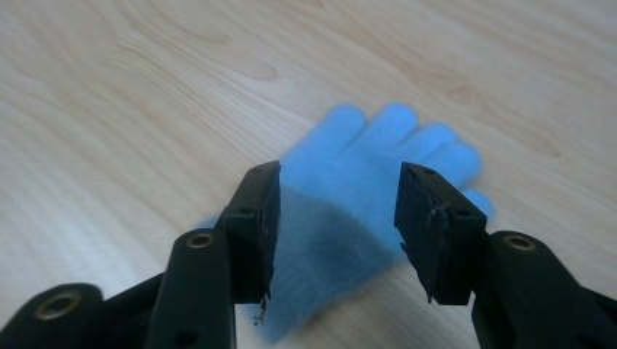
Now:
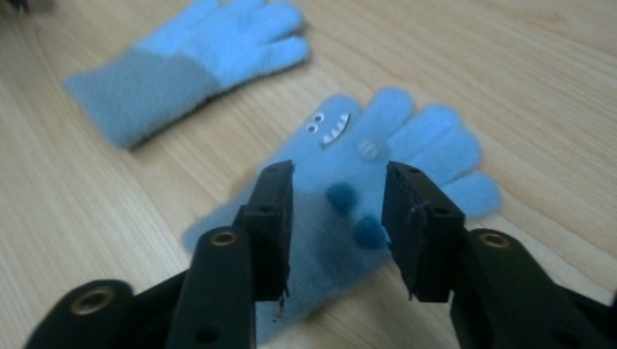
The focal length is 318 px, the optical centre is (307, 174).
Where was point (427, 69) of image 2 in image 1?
hidden
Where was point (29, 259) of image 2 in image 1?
out of view
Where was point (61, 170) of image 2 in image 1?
out of view
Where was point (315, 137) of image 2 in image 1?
moved
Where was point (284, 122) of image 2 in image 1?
hidden
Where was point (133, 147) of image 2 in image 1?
out of view
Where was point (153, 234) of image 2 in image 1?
out of view
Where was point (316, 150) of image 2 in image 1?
moved
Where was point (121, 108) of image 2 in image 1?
out of view
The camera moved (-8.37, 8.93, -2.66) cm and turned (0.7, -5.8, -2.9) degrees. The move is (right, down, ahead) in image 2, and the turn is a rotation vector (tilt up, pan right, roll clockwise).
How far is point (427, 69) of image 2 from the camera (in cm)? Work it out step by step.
In image 1: hidden, so can't triangulate
Depth by eye: about 17.5 cm
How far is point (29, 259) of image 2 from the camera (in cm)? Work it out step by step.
In image 1: out of view, so can't triangulate
Depth by eye: about 14.8 cm
